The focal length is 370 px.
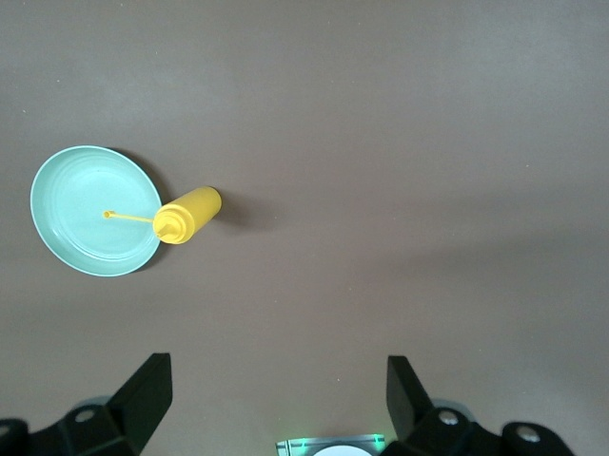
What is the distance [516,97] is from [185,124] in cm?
45.9

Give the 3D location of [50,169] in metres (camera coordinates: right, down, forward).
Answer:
(-0.372, -0.088, 0.530)

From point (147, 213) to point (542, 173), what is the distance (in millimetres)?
580

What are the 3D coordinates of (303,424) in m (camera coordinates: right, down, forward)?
(-0.007, 0.347, 0.653)

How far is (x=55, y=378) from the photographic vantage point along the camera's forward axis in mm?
649

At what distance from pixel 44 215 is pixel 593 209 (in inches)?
32.03

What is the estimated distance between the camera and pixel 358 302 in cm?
58.5

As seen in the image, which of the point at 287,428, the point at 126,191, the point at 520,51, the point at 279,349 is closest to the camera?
the point at 520,51

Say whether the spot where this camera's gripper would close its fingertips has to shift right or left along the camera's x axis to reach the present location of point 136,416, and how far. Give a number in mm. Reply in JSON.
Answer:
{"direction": "left", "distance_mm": 45}

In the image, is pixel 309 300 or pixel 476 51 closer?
pixel 476 51

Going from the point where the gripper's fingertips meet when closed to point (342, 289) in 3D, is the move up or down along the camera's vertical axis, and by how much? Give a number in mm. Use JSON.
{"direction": "down", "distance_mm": 34}

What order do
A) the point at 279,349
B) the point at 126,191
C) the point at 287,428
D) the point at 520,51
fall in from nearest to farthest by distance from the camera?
the point at 520,51 → the point at 126,191 → the point at 279,349 → the point at 287,428

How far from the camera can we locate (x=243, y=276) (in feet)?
1.906

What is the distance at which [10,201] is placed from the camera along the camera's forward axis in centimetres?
56.6

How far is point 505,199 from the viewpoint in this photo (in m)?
0.532

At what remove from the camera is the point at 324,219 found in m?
0.550

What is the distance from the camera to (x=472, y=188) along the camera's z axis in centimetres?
53.0

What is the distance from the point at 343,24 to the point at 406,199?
0.831ft

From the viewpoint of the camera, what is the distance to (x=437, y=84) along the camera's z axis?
19.48 inches

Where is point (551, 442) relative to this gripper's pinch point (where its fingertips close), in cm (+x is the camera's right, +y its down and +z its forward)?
(7.2, -0.6, -7.2)

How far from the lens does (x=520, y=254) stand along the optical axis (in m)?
0.553

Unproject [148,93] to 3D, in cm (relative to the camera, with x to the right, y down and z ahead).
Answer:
(-22.2, -19.2, 51.3)

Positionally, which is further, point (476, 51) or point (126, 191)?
point (126, 191)

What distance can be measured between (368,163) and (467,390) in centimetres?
42.3

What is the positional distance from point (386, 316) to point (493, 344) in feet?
0.597

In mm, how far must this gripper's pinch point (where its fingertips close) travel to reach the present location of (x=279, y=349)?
473

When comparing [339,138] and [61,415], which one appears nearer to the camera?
[339,138]
